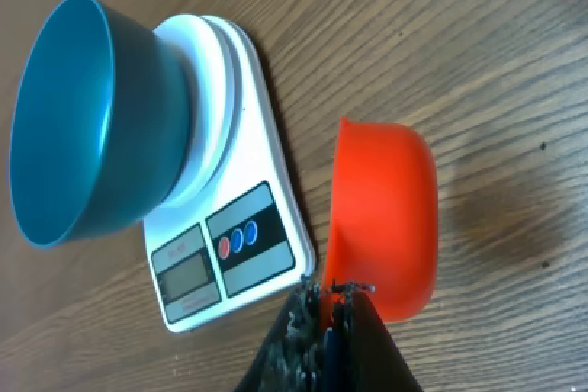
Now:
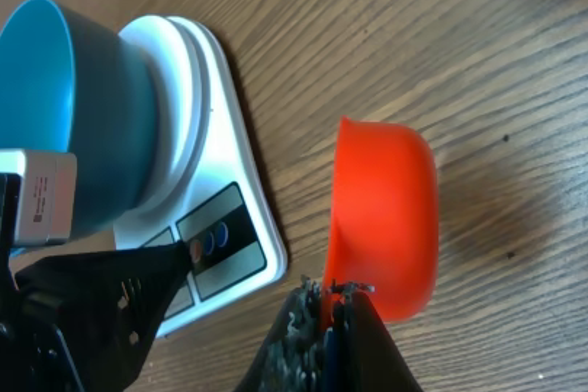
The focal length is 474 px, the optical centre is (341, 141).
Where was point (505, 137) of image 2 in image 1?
[543, 145]
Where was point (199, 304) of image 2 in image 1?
[226, 300]
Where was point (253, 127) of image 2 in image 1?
[284, 126]
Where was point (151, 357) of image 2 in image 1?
[177, 351]
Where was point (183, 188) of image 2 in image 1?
[214, 185]
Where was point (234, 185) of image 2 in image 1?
[265, 184]
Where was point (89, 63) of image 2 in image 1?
[128, 60]
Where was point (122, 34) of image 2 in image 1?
[157, 31]
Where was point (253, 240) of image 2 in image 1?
[282, 239]
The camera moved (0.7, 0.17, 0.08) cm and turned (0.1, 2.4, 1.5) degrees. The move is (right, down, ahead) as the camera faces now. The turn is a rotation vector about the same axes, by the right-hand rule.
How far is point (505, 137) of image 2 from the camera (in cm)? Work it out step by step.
In image 1: (543, 145)
Lens distortion: small
Corrected for the turn = (543, 145) rotated by (-0.1, -2.4, -1.5) degrees = (520, 141)
Shift in x = 520 - 505 = 15 px
Pixels from centre = 520 - 341 = 179 px
Depth = (focal length × move right - pixels from centre × move ahead) / shift = (474 × 0.7 - 179 × 0.08) / 15 = (331.8 - 14.32) / 15 = 317.48 / 15 = 21.2 cm
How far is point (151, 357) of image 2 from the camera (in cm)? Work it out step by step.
In image 1: (177, 351)
Lens distortion: small
Corrected for the turn = (177, 351) rotated by (-0.1, -2.4, -1.5) degrees = (160, 360)
Shift in x = 160 - 151 = 9 px, too small to triangulate
Depth ≈ 35.5 cm
